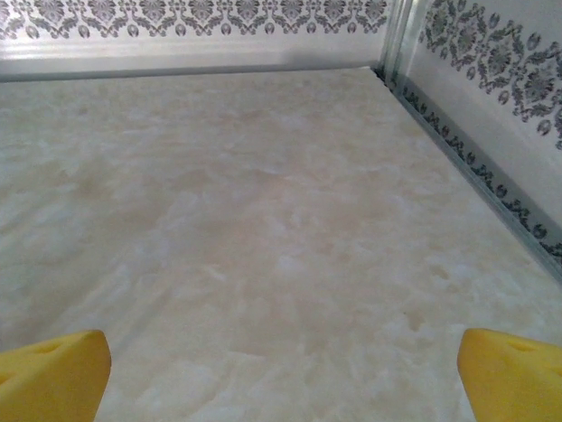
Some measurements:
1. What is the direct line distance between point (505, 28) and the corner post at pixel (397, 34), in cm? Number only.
18
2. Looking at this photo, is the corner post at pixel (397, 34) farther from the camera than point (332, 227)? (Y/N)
Y.
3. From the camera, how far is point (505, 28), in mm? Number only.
358
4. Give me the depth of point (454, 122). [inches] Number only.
18
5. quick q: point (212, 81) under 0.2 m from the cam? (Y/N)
N.
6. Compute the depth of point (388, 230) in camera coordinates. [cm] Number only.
28
